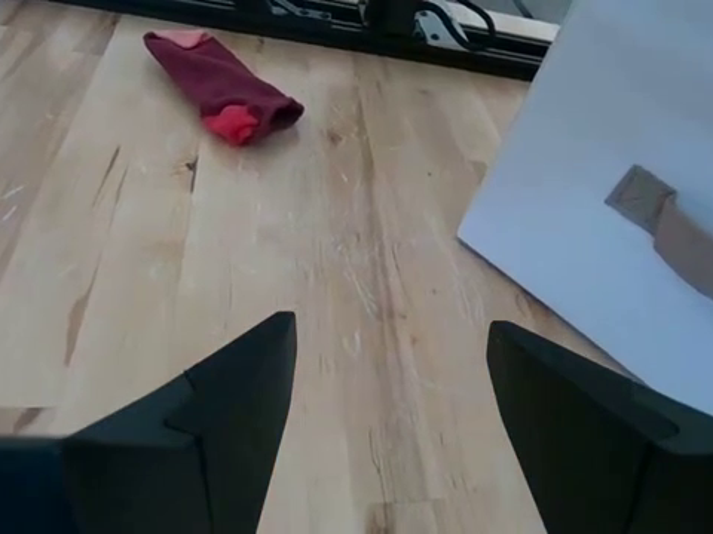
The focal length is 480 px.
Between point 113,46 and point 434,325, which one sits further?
point 113,46

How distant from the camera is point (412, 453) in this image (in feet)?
0.772

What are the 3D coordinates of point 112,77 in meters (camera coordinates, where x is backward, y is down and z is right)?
(-0.379, -0.152, -0.196)

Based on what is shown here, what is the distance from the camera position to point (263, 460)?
82 mm

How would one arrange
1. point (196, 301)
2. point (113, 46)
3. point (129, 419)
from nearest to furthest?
1. point (129, 419)
2. point (196, 301)
3. point (113, 46)

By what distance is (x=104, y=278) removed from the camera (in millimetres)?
259

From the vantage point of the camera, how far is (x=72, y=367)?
0.224 m

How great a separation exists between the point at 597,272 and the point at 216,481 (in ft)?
0.861

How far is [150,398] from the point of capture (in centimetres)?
6.9

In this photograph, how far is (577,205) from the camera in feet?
0.855

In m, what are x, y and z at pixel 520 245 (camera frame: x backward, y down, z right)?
(-0.299, -0.013, 0.101)

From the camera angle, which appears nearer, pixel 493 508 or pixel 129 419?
pixel 129 419

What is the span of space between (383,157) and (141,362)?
24.4 cm

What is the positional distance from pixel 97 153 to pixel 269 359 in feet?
0.987

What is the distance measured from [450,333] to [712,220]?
0.459ft

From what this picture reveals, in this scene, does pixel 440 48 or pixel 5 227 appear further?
pixel 440 48

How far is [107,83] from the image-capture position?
37.4cm

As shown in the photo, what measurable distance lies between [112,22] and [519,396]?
1.626 ft

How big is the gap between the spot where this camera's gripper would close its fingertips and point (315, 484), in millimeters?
135

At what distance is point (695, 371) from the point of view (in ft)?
0.863

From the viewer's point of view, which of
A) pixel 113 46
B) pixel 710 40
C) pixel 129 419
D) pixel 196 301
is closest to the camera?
pixel 129 419

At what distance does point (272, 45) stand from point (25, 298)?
1.120 feet

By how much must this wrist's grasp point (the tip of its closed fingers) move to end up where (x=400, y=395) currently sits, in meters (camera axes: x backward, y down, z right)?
(-0.145, 0.049, 0.015)

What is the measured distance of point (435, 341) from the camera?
0.282 m

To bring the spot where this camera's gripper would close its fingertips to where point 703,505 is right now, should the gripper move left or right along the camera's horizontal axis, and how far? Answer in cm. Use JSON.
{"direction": "right", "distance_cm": 2.8}

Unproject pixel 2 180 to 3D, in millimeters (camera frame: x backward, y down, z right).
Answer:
(-287, -53, -216)

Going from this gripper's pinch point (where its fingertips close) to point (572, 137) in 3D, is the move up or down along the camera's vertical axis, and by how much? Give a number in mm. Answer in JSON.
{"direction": "up", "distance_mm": 84}
